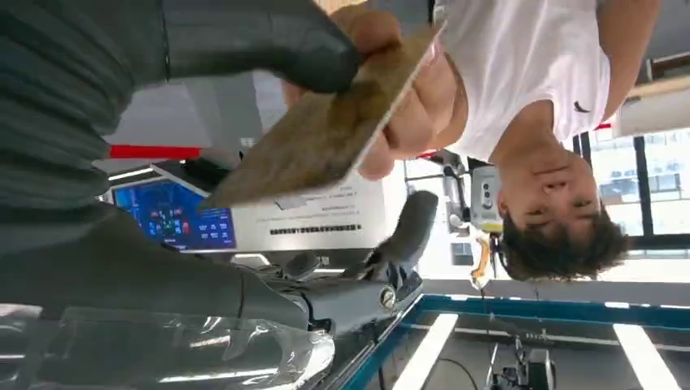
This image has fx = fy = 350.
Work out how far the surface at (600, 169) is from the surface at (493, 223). ~11.4 ft
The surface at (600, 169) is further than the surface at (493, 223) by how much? ~8.2 ft
